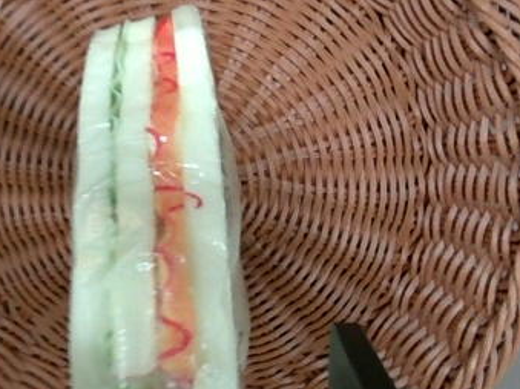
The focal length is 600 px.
**Question:** How far apart are the jaw tips and the basket at (391, 98)? Report lengths in cm. Reply in plain English.
**Answer:** approx 15.4cm

